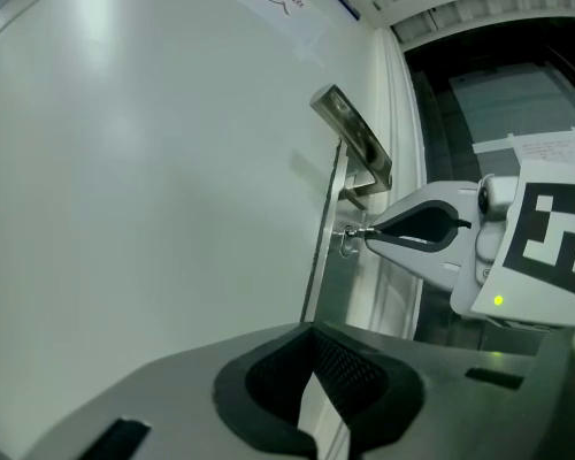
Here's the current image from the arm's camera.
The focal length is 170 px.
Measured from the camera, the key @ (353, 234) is 196 mm away.
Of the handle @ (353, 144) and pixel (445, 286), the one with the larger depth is the handle @ (353, 144).
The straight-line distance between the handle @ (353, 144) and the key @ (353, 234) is 102 mm.
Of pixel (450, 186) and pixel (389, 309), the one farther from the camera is pixel (389, 309).
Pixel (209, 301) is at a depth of 117 mm.
